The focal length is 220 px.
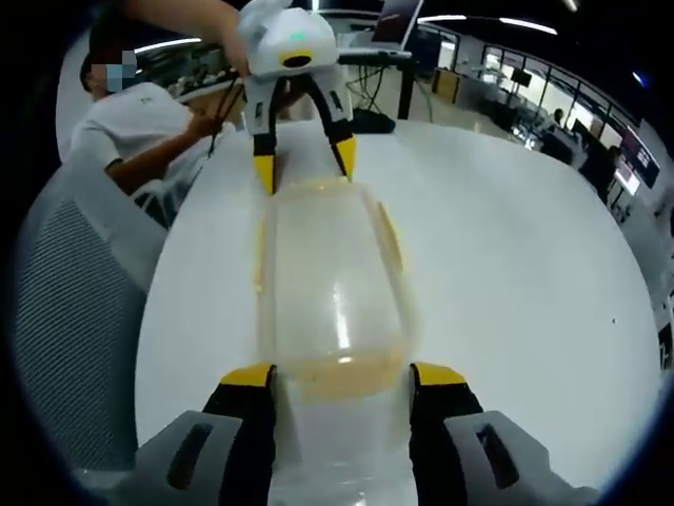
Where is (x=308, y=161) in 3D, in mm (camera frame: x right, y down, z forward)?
(-43, -131, 275)

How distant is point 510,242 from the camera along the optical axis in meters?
0.201

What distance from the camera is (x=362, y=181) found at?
24.8 cm

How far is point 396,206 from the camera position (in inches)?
8.86

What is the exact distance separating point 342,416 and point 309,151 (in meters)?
0.314

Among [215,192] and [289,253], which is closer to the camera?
[289,253]

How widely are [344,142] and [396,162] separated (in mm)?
102

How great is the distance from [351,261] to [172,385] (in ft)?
0.599

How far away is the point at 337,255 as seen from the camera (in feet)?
0.613

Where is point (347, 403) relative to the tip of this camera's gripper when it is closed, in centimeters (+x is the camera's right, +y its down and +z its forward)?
(-0.7, 3.6, -0.6)

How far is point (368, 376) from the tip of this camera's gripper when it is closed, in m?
0.022

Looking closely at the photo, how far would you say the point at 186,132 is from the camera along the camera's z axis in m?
0.470

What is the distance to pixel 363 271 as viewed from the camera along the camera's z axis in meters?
0.179

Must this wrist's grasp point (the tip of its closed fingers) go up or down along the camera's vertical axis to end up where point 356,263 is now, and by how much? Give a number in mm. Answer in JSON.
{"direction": "up", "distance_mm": 53}

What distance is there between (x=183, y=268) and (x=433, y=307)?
226 mm

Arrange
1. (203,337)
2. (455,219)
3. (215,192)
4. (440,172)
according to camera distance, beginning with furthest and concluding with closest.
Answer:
(440,172) > (215,192) > (455,219) > (203,337)

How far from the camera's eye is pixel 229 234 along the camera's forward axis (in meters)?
0.201

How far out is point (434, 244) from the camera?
0.197 meters

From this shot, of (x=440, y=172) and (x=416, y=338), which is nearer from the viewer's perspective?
(x=416, y=338)

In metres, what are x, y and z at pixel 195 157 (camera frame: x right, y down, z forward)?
(-0.426, -0.302, 0.504)

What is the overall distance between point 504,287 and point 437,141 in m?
0.294

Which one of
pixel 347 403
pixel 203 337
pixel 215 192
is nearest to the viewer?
pixel 347 403

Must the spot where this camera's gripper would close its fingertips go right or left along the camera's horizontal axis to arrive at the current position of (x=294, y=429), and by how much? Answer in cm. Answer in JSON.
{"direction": "left", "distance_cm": 4.1}

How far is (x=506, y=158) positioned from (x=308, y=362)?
51.1 cm

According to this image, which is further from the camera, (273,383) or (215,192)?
(215,192)

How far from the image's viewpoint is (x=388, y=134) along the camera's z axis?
33.8 centimetres

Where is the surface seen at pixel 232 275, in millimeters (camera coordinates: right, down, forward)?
(-92, 13, 174)
